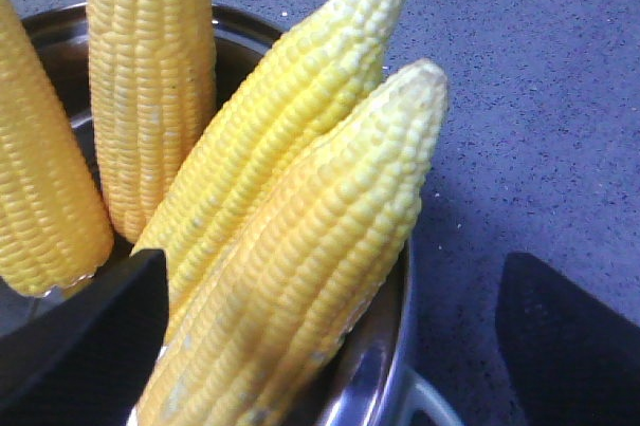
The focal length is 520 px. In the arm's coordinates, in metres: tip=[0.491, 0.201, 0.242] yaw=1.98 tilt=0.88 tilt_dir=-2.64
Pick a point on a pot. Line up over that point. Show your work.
Pot: at (370, 386)
Going straight down, the gripper lands at: (354, 322)
Error right in the image ≈ 0.003 m
Error up in the image ≈ -0.015 m
Image right, in the arm's axes = (cos(yaw), sin(yaw)) = (cos(1.98), sin(1.98)) = (-0.398, 0.917)
Image up, in the arm's axes = (-sin(yaw), cos(yaw)) = (-0.917, -0.398)
Move = error right * image right + error up * image up = 0.003 * (-0.398, 0.917) + (-0.015) * (-0.917, -0.398) = (0.013, 0.009) m
Target = tip + move = (0.491, 0.201) + (0.013, 0.009) = (0.504, 0.210) m
Distance to move = sqrt(0.013^2 + 0.009^2) = 0.016 m
Lined up before the move (within 0.02 m)? 0.016 < 0.02, so yes
